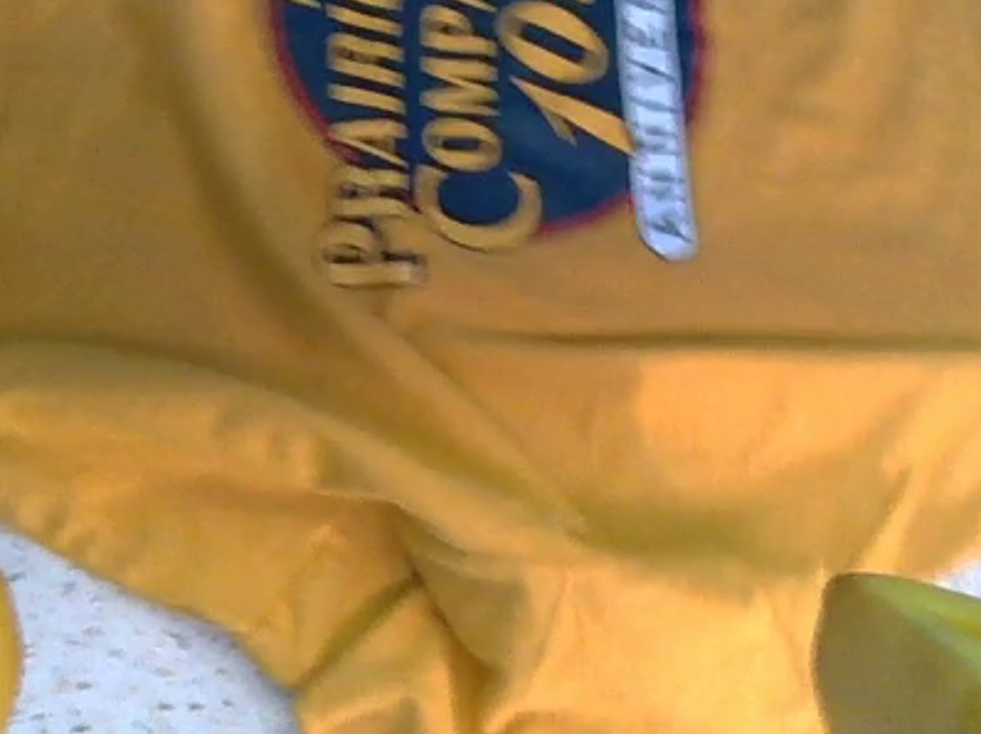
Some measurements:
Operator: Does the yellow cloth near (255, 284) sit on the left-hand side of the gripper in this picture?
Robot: Yes
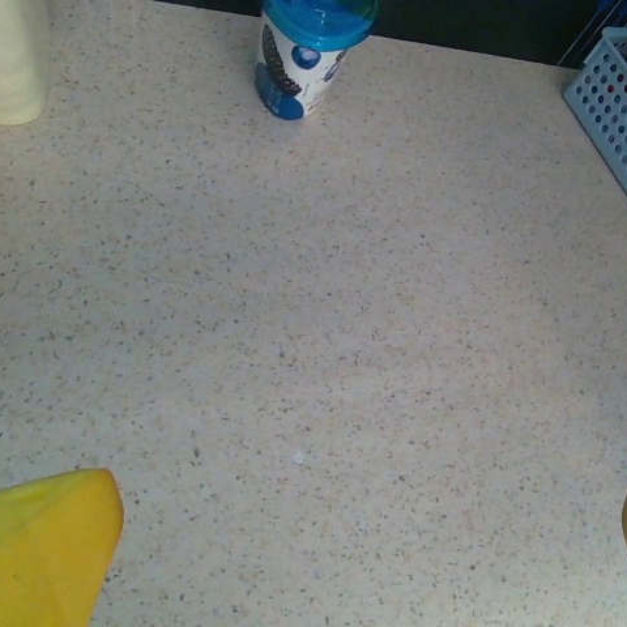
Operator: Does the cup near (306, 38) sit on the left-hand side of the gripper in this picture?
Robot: Yes
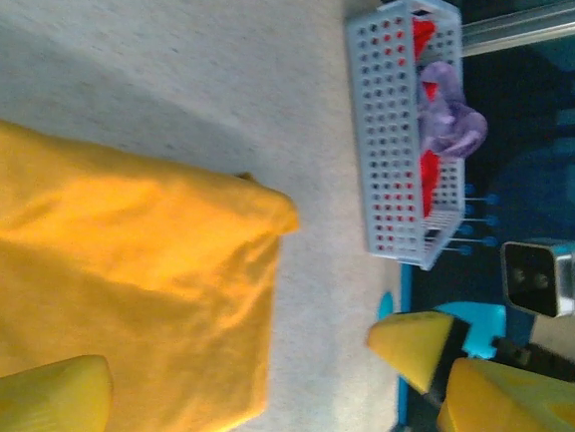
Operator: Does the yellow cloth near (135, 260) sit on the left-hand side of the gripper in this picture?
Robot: Yes
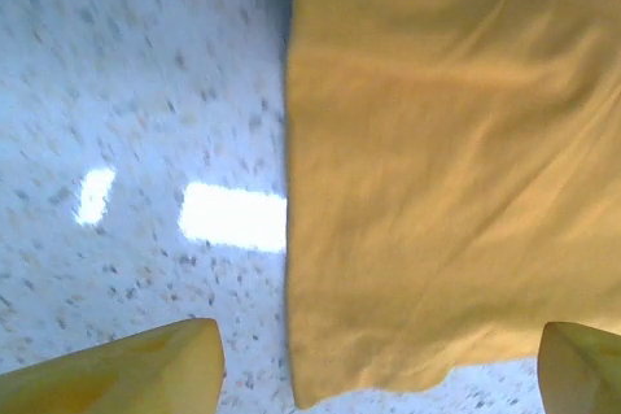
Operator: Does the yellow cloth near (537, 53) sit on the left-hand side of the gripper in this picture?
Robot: No
